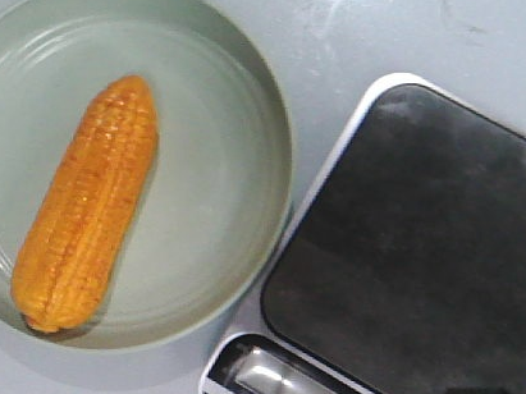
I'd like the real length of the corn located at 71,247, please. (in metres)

0.14 meters

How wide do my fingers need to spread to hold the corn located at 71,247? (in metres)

0.04 meters

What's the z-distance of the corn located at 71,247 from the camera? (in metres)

0.31 meters

